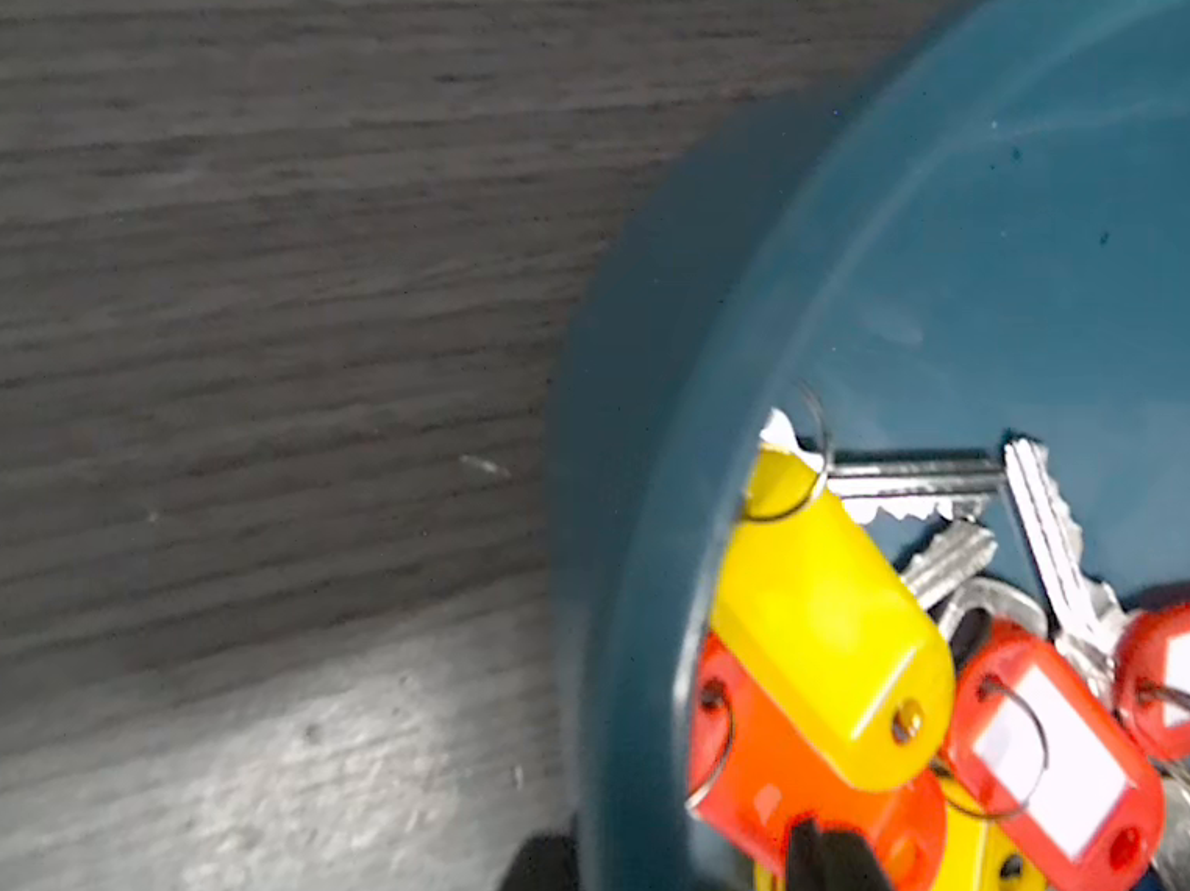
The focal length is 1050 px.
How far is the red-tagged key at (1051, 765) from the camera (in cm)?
13.0
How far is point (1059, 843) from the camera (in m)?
0.13
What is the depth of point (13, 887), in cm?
10.8
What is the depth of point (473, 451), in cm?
11.9
